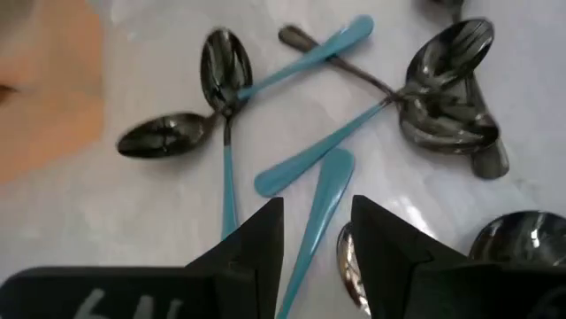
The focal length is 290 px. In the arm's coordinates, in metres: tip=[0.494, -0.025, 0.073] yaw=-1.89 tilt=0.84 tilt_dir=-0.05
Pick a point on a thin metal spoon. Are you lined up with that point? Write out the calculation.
Thin metal spoon: pixel (226, 76)
Spot straight below the gripper: (337, 241)
Error right in the image ≈ -0.069 m
Error up in the image ≈ 0.116 m
Image right, in the arm's axes = (cos(yaw), sin(yaw)) = (cos(-1.89), sin(-1.89)) = (-0.314, -0.949)
Image up, in the arm's axes = (-sin(yaw), cos(yaw)) = (0.949, -0.314)
Move = error right * image right + error up * image up = -0.069 * (-0.314, -0.949) + 0.116 * (0.949, -0.314) = (0.132, 0.029) m
Target = tip + move = (0.494, -0.025) + (0.132, 0.029) = (0.626, 0.004) m
Length of the move = sqrt(0.132^2 + 0.029^2) = 0.135 m
Lined up (within 0.02 m)? 0.135 >= 0.02, so no
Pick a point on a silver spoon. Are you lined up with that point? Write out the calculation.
Silver spoon: pixel (490, 159)
Spot straight below the gripper: (337, 241)
Error right in the image ≈ 0.090 m
Error up in the image ≈ 0.040 m
Image right, in the arm's axes = (cos(yaw), sin(yaw)) = (cos(-1.89), sin(-1.89)) = (-0.314, -0.949)
Image up, in the arm's axes = (-sin(yaw), cos(yaw)) = (0.949, -0.314)
Move = error right * image right + error up * image up = 0.090 * (-0.314, -0.949) + 0.040 * (0.949, -0.314) = (0.010, -0.098) m
Target = tip + move = (0.494, -0.025) + (0.010, -0.098) = (0.504, -0.123) m
Length of the move = sqrt(0.010^2 + (-0.098)^2) = 0.099 m
Lined up (within 0.02 m)? 0.099 >= 0.02, so no
